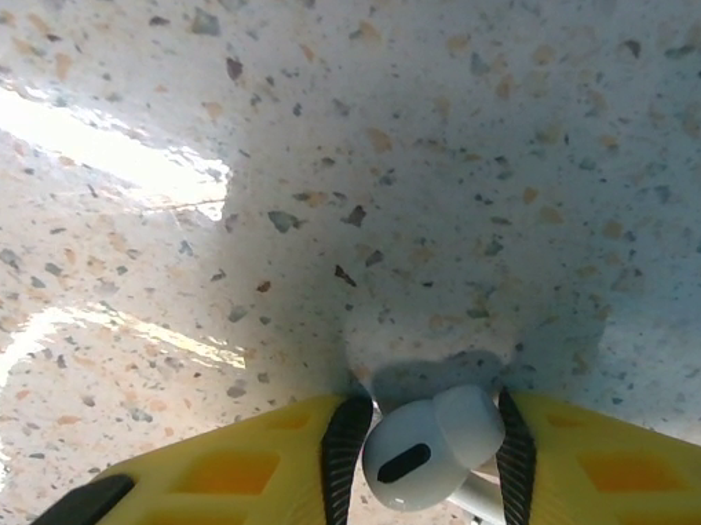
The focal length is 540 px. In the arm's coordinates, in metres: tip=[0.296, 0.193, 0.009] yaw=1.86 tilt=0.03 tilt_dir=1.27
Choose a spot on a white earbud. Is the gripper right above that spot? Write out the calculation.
White earbud: pixel (422, 452)
Where the gripper would land: (424, 418)
Gap right in the image ≈ 0.000 m
Gap up in the image ≈ 0.003 m
Image right, in the arm's axes = (cos(yaw), sin(yaw)) = (cos(1.86), sin(1.86)) = (-0.285, 0.958)
Image up, in the arm's axes = (-sin(yaw), cos(yaw)) = (-0.958, -0.285)
Move = gap right · image right + gap up · image up = 0.000 · (-0.285, 0.958) + 0.003 · (-0.958, -0.285) = (-0.003, -0.001) m
Goal = tip + move = (0.296, 0.193) + (-0.003, -0.001) = (0.293, 0.192) m
Distance to move = √((-0.003)² + (-0.001)²) = 0.003 m
Lined up (within 0.02 m)? 0.003 < 0.02, so yes
